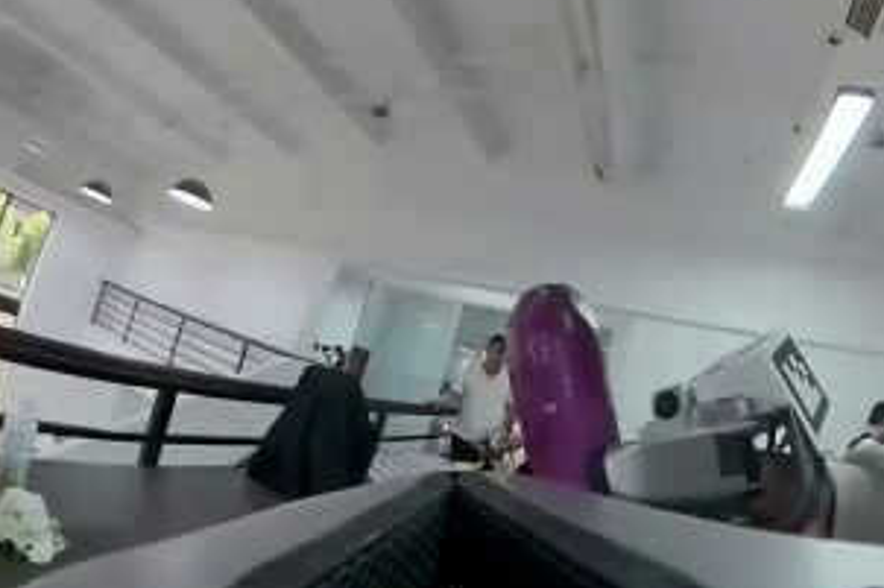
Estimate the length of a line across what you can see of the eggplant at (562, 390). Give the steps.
Physical size ≈ 4.1 cm
Endpoints: (512, 397), (608, 384)
Size in pixels = √((608 - 512)² + (397 - 384)²) = 97 px
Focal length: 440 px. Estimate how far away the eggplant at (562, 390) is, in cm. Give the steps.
Distance = focal length · physical size / size in pixels = 440 · 4.1 / 97 = 18.6 cm
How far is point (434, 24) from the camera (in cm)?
304.2
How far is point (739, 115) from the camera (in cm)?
273.9
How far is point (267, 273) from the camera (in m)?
5.43
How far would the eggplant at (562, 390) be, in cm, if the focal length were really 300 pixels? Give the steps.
Distance = focal length · physical size / size in pixels = 300 · 4.1 / 97 = 12.7 cm
